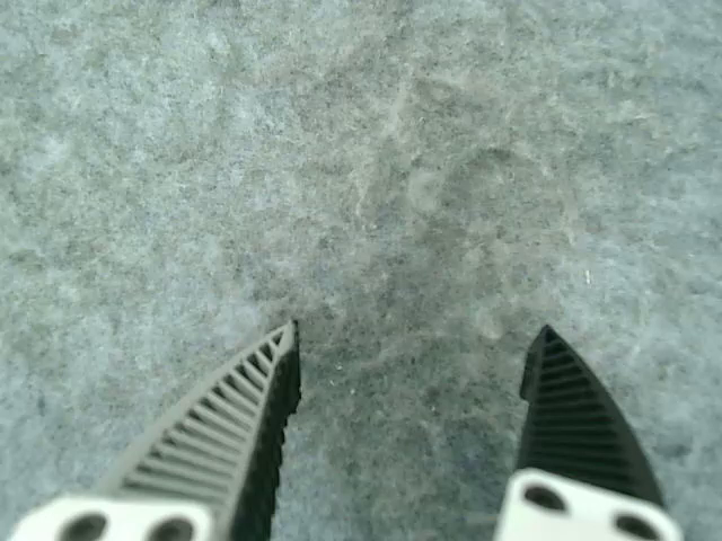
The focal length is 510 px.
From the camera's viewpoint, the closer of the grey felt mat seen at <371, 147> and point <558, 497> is point <558, 497>.
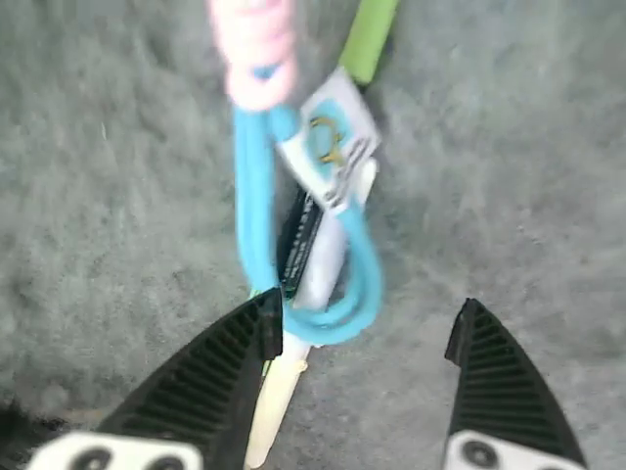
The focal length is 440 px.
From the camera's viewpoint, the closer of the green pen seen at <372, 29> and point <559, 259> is the green pen seen at <372, 29>.
